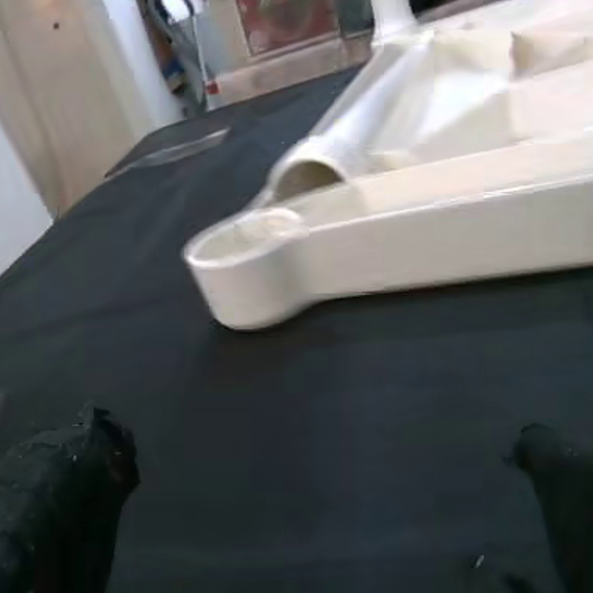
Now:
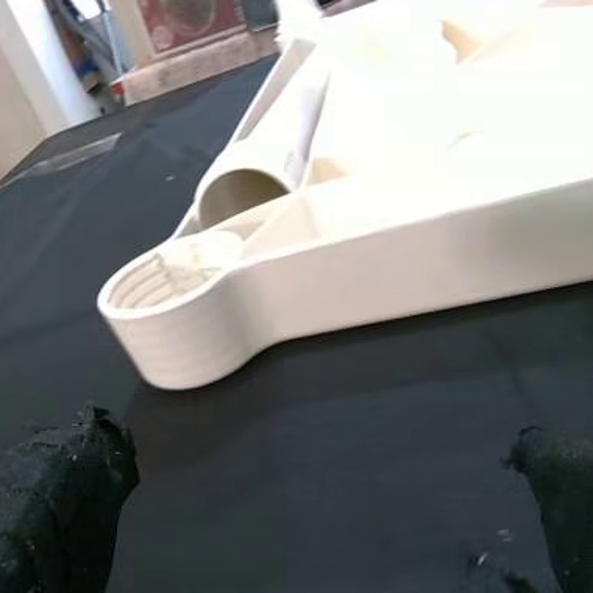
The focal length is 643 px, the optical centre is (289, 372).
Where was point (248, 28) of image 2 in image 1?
[341, 35]
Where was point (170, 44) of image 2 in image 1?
[265, 48]
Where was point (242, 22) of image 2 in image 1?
[335, 29]
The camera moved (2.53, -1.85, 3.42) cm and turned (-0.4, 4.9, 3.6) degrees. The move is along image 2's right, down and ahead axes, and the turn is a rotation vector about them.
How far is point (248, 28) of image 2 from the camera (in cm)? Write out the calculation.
In image 1: (341, 35)
Lens distortion: small
Corrected for the turn = (341, 35) rotated by (0.4, -4.9, -3.6) degrees = (265, 29)
Shift in x = 265 − 248 = 17 px
Pixels from centre = 265 − 289 = -24 px
Depth = (focal length × move right − pixels from centre × move ahead) / shift = (643 × 2.53 − (-24) × 3.42) / 17 = (1626.79 − (-82.08)) / 17 = 1708.87 / 17 = 100.5 cm
